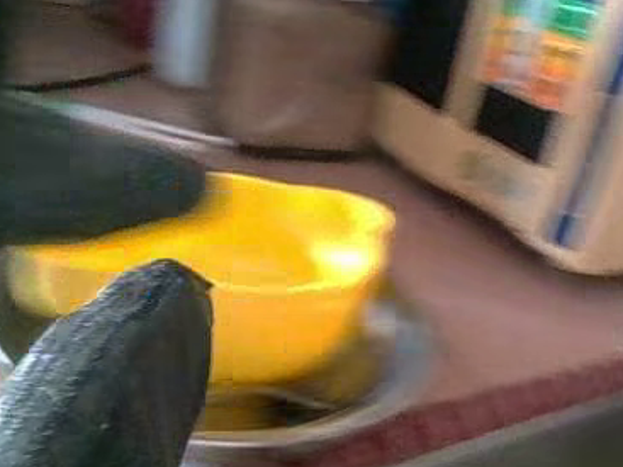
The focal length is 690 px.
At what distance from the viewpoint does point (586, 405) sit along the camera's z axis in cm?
31.7

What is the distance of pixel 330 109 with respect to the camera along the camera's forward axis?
49.2 cm

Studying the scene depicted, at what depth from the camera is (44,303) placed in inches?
8.49

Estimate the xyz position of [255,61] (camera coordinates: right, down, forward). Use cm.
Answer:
(-3.7, -11.5, 46.8)

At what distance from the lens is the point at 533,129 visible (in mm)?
385

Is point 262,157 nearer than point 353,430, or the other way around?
point 353,430

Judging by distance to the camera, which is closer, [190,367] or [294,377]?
[190,367]

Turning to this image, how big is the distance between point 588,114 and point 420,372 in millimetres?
192

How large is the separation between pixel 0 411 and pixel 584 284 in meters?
0.399

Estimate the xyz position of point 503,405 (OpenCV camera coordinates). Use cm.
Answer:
(8.6, 7.8, 29.5)

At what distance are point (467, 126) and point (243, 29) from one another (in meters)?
0.163

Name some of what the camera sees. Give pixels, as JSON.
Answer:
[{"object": "bowl", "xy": [252, 264]}]

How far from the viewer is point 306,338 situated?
0.782ft

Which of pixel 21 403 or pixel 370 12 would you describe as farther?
pixel 370 12

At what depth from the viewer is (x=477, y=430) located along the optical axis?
28.4cm

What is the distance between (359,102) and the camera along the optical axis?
49.9 centimetres

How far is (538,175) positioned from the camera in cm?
38.4

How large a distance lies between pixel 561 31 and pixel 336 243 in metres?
0.187
